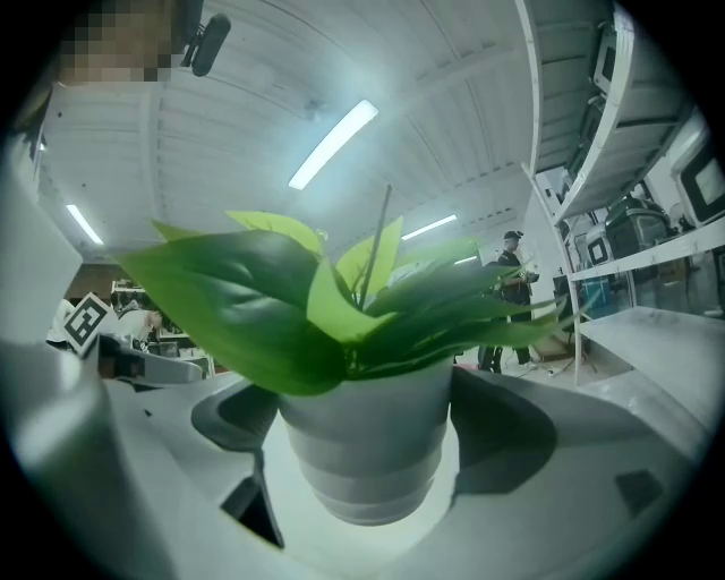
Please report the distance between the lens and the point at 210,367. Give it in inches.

approx. 91.6 inches

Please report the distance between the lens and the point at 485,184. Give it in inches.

approx. 84.0 inches

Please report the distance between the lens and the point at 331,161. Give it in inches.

approx. 69.4 inches

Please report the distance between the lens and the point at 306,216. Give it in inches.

approx. 110.7 inches

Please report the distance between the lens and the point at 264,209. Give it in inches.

approx. 92.6 inches

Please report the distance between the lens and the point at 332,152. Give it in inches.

approx. 51.4 inches

